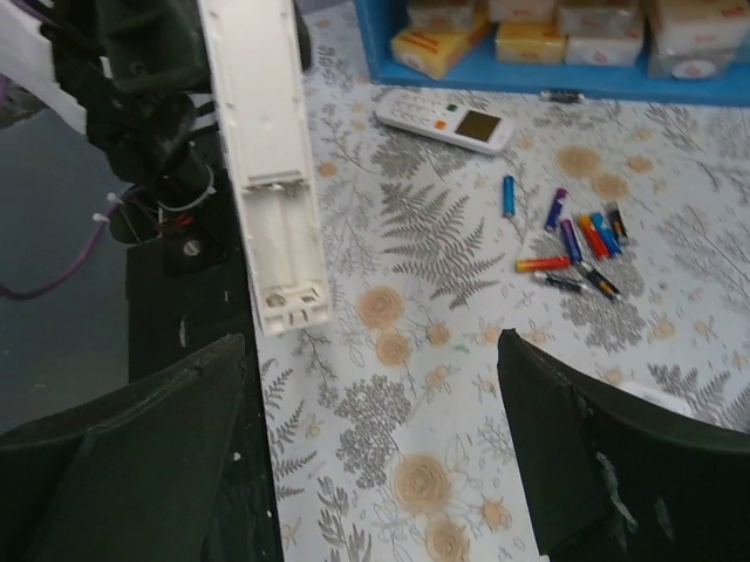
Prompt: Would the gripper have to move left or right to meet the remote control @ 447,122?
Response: Right, as far as I can tell.

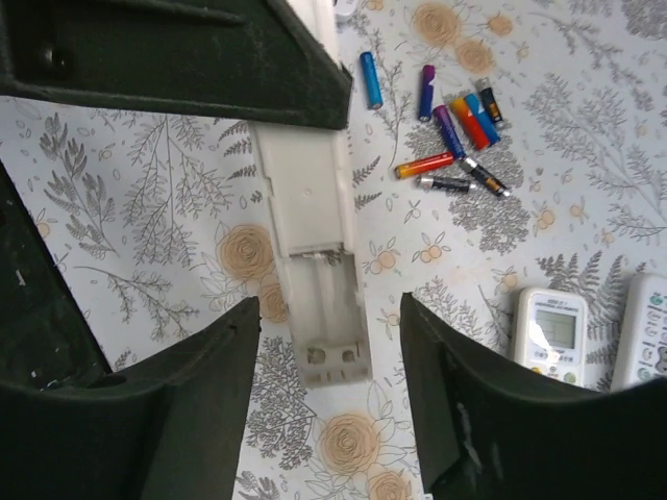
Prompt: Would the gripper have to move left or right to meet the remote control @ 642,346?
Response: Right, as far as I can tell.

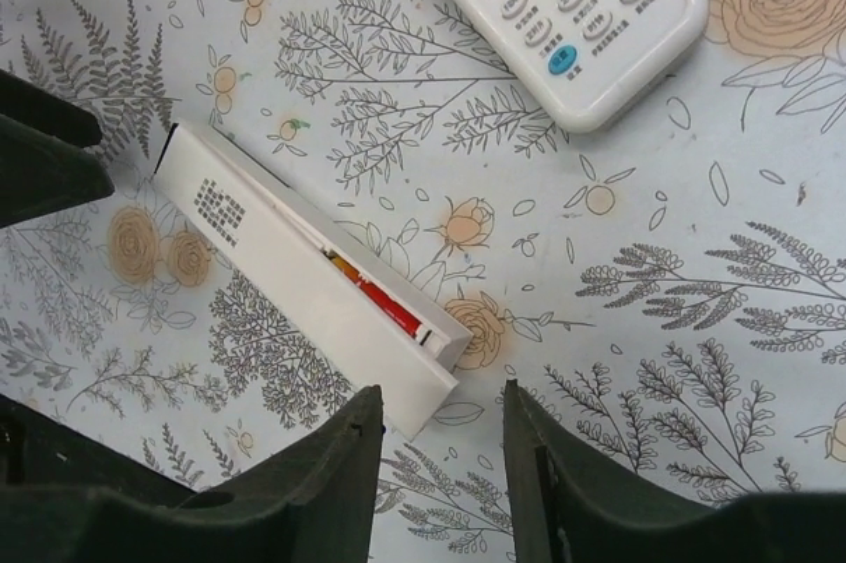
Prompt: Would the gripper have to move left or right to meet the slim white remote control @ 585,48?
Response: Right, as far as I can tell.

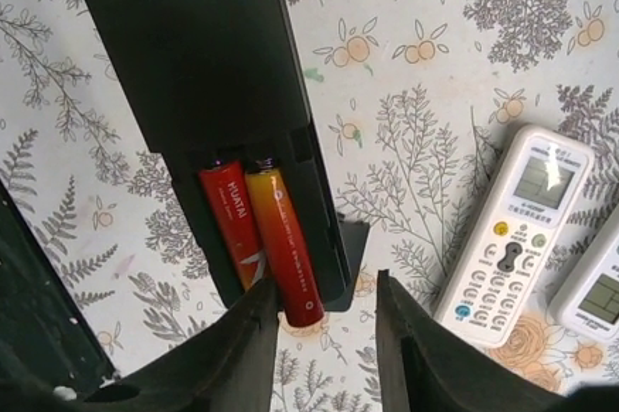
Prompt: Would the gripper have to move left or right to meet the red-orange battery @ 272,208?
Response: Left, as far as I can tell.

